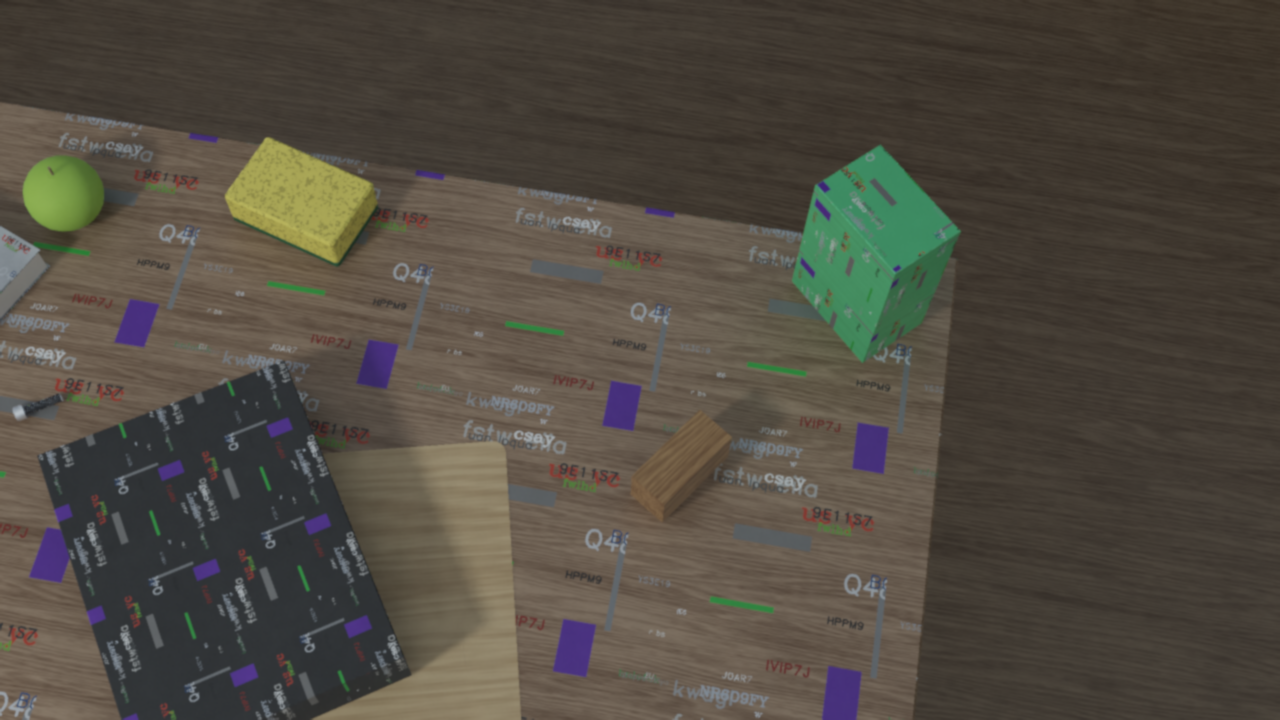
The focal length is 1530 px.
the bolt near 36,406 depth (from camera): 48.5 in
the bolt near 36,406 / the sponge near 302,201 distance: 10.7 in
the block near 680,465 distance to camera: 46.9 in
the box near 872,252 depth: 45.4 in
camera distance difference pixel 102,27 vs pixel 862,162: 46.9 in
